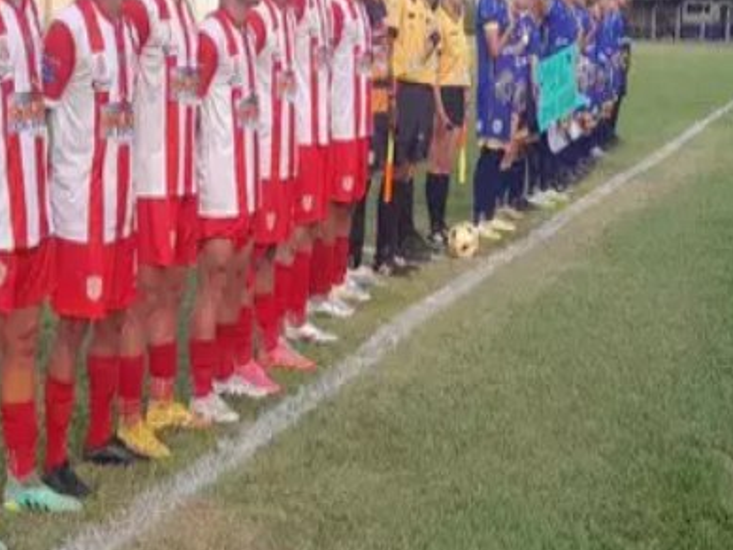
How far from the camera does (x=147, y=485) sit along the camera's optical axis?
4.84 m

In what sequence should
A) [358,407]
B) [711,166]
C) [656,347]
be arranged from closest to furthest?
[358,407] < [656,347] < [711,166]

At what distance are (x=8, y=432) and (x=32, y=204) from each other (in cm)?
82

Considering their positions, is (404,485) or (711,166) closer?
(404,485)

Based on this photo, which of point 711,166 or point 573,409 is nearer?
point 573,409

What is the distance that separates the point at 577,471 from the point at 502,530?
676mm

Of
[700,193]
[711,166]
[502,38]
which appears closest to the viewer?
[502,38]

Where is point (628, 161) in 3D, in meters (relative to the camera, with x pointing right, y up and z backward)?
(3.05, 1.33, -15.60)

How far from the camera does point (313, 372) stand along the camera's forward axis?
6403 millimetres

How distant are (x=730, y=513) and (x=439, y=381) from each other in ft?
6.06

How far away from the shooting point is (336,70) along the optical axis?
7.35 meters

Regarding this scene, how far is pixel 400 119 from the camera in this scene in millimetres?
9018

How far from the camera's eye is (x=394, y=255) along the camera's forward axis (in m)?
8.99

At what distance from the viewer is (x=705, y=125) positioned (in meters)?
20.3

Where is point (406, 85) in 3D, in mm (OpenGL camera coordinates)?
(268, 1282, -8996)

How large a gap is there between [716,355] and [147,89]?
3196 mm

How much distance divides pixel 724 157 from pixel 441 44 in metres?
7.46

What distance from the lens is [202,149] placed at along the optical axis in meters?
5.52

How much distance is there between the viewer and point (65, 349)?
476 centimetres

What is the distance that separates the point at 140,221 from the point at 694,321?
11.5ft

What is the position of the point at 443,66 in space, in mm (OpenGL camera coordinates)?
(546, 1473, -9408)

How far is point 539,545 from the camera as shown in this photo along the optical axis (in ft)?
14.1

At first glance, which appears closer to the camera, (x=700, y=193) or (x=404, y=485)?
(x=404, y=485)
